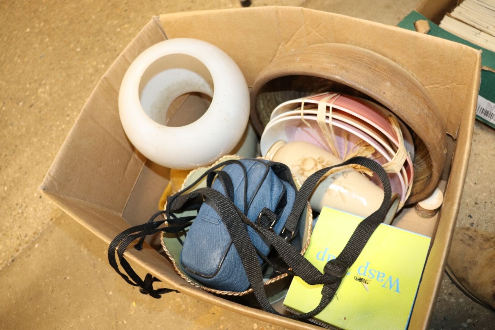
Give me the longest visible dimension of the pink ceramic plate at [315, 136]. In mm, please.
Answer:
190
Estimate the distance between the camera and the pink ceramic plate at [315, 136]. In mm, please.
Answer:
782
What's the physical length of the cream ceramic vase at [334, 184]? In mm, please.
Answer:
171
